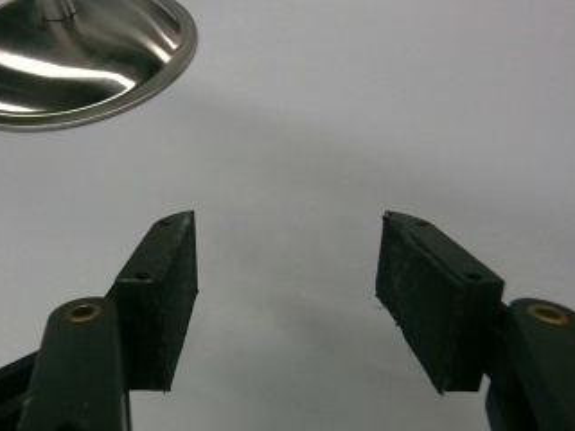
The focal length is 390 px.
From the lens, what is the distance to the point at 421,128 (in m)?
0.180

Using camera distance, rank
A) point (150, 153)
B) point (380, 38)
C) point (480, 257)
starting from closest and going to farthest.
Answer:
point (480, 257), point (150, 153), point (380, 38)

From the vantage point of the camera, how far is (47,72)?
0.612ft

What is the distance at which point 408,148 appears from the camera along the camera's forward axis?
17.3 centimetres

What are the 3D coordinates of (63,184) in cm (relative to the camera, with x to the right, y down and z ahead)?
(-9.2, -1.3, 15.3)

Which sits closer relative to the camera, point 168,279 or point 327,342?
point 168,279

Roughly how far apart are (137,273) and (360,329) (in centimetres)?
8.2

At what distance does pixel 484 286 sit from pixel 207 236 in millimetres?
97

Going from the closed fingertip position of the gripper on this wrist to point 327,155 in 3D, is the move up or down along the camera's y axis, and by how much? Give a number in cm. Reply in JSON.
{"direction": "up", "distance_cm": 3.4}

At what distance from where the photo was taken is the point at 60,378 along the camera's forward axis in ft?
0.148

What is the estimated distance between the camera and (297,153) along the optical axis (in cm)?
16.8

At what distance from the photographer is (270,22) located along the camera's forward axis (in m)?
0.230

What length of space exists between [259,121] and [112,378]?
14.8cm

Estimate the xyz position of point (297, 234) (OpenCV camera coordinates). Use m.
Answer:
(0.003, 0.007, 0.144)

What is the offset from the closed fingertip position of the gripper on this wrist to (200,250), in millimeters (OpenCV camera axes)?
(-30, 4, 24)

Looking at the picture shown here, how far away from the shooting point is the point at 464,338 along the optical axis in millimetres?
69

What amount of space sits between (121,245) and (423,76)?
0.166 m

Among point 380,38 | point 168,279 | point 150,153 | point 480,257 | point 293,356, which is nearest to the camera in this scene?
point 168,279

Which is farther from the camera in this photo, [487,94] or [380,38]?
[380,38]

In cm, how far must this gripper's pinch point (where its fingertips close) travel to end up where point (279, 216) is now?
3.7

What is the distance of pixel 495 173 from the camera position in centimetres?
16.6

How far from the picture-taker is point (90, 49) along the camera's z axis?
0.196 meters

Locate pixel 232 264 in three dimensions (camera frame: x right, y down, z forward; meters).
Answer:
(-0.019, 0.017, 0.135)

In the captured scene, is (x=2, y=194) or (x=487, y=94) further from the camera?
(x=487, y=94)

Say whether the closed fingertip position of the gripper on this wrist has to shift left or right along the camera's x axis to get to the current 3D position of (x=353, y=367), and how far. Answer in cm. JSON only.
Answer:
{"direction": "right", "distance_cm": 2.0}

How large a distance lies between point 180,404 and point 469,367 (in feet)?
0.253

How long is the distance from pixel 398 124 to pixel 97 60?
0.152m
